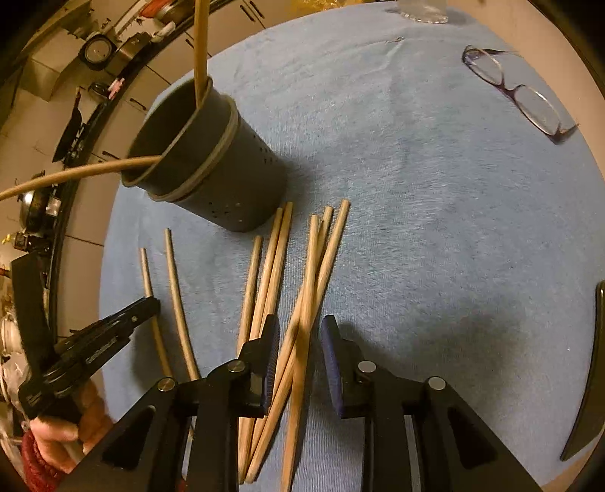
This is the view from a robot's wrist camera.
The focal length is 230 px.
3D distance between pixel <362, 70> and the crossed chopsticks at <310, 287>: 22 centimetres
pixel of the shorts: not in view
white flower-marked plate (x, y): can't see any white flower-marked plate
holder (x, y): <212, 159>
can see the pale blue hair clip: no
